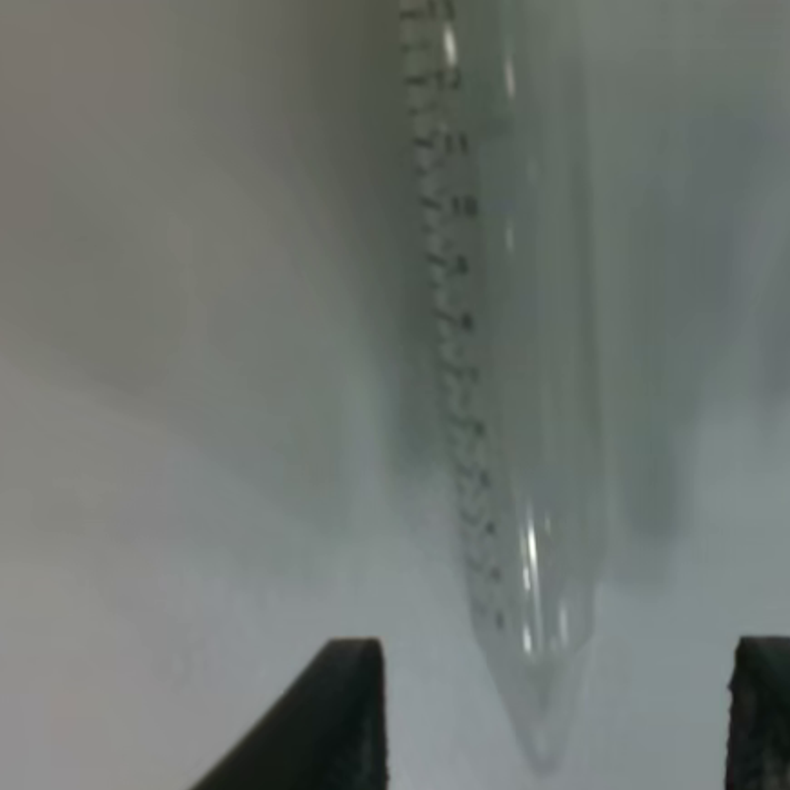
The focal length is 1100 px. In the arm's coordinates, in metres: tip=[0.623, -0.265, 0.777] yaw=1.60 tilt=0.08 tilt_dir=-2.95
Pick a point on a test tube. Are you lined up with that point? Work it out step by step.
Test tube: pixel (516, 398)
Spot straight below the gripper: (532, 570)
Offset right in the picture ≈ -0.002 m
Offset up in the picture ≈ 0.026 m
Picture right, in the arm's axes = (cos(yaw), sin(yaw)) = (cos(1.60), sin(1.60)) = (-0.029, 1.000)
Picture up, in the arm's axes = (-sin(yaw), cos(yaw)) = (-1.000, -0.029)
Move = offset right × picture right + offset up × picture up = -0.002 × (-0.029, 1.000) + 0.026 × (-1.000, -0.029) = (-0.026, -0.003) m
Target = tip + move = (0.623, -0.265) + (-0.026, -0.003) = (0.597, -0.268) m
Length of the move = √((-0.026)² + (-0.003)²) = 0.026 m
Lined up (within 0.02 m)? 0.026 ≥ 0.02, so no
